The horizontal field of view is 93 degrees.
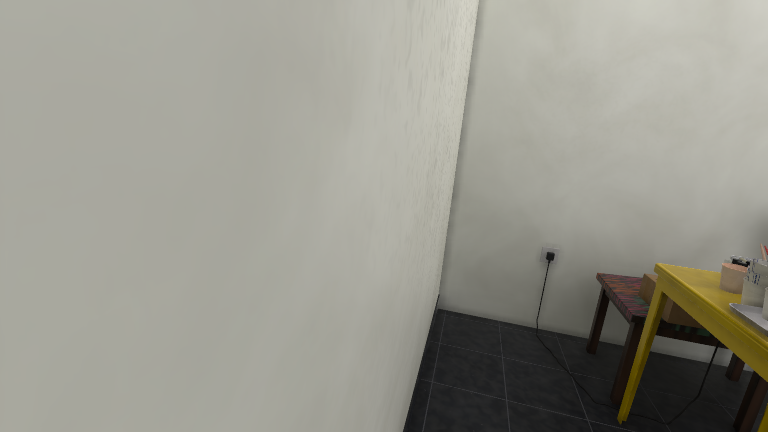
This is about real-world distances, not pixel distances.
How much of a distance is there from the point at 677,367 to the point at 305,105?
225.0 cm

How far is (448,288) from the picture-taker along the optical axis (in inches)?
81.13

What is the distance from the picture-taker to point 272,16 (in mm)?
162

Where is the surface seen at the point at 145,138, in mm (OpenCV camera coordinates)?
(-71, -23, 109)

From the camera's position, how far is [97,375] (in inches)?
4.15

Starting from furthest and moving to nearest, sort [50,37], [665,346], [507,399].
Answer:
[665,346] > [507,399] > [50,37]

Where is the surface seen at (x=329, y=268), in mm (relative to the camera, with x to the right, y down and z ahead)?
(-41, 40, 280)

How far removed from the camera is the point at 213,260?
14.7 centimetres

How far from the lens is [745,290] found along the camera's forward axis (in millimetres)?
938

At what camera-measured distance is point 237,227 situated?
0.160 metres

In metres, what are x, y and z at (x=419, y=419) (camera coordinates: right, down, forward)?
(0.125, 0.714, 1.290)

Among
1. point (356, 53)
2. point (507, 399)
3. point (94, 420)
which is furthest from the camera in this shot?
point (507, 399)

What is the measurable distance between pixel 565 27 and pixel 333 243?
1.844m

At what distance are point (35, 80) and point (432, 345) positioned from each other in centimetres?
180.4

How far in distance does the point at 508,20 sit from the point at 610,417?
5.649ft

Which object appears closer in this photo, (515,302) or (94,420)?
(94,420)

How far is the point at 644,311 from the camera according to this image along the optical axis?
1.380 m

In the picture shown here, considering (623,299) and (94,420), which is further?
(623,299)

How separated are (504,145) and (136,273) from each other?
188.1cm

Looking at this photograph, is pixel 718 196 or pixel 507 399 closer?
pixel 507 399

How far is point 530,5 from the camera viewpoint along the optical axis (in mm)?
1675

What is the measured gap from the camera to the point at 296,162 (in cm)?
20.3

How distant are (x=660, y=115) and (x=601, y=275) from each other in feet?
2.503
